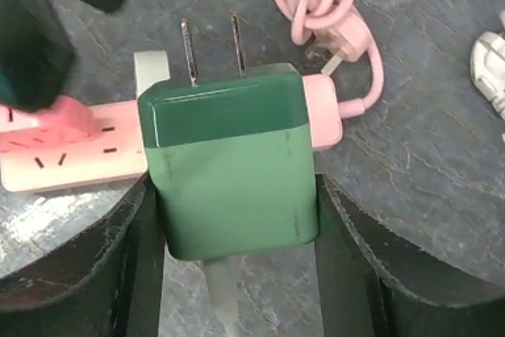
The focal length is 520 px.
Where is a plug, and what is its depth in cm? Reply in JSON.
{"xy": [228, 138], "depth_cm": 12.3}
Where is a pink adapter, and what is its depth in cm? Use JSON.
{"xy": [70, 145], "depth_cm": 29.9}
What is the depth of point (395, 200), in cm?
32.0
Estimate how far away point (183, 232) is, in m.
0.129
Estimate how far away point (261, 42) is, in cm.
34.5
